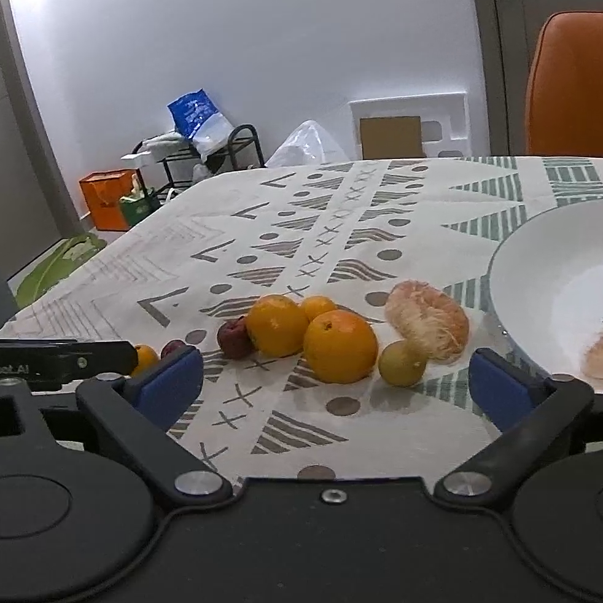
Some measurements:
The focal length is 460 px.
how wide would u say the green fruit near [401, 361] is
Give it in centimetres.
2.5 cm
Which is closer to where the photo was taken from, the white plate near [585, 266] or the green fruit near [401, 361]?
the green fruit
